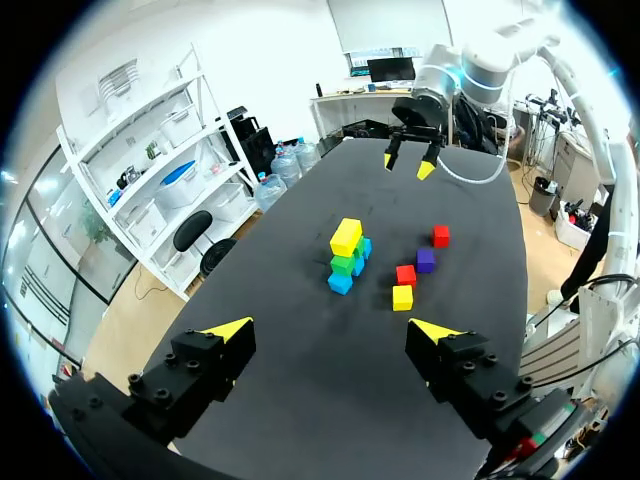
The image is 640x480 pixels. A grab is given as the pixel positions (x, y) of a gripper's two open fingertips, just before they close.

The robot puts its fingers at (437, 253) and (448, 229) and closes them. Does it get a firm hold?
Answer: Yes

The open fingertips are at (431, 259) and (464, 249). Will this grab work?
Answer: No

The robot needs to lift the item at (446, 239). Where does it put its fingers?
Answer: [[427, 239], [451, 240]]

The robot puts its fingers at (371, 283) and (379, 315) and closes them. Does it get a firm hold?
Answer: No

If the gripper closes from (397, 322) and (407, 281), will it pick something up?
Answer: Yes

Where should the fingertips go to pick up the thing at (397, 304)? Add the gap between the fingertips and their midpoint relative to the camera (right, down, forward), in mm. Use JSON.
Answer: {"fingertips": [[386, 301], [417, 300]], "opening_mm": 52, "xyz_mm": [119, 93, 322]}

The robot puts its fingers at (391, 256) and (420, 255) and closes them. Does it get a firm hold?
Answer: No

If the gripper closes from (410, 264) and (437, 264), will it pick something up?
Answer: Yes

